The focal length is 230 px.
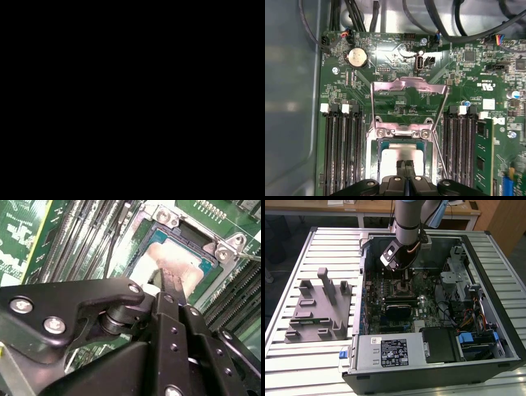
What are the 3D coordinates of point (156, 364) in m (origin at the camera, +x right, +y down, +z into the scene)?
(0.008, 0.021, 0.073)

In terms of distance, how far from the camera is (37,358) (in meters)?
0.072

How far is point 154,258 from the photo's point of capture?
0.507 ft

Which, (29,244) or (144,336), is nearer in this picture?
(144,336)

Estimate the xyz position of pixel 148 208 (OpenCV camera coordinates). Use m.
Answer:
(0.011, -0.055, 0.145)

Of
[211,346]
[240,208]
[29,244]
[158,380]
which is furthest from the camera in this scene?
[29,244]

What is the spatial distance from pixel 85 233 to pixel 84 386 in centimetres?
11.6

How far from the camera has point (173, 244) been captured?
15.0cm

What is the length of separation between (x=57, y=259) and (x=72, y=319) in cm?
9.7

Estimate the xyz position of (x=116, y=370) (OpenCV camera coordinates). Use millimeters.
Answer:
(-4, 22, 72)

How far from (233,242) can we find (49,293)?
122mm

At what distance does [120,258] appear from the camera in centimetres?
16.4

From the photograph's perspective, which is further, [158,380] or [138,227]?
[138,227]

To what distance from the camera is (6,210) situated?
0.514ft

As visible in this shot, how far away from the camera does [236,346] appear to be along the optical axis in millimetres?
112

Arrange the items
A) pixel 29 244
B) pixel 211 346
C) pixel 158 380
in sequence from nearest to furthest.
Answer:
pixel 158 380 < pixel 211 346 < pixel 29 244

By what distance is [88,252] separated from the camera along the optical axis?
16.3 centimetres

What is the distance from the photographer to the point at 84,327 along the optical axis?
0.343ft

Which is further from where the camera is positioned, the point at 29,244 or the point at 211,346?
the point at 29,244

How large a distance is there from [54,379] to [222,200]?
0.134 metres

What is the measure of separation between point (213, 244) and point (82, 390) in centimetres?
12.7

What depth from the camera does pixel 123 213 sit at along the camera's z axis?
0.487 feet

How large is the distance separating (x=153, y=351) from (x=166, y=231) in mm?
94
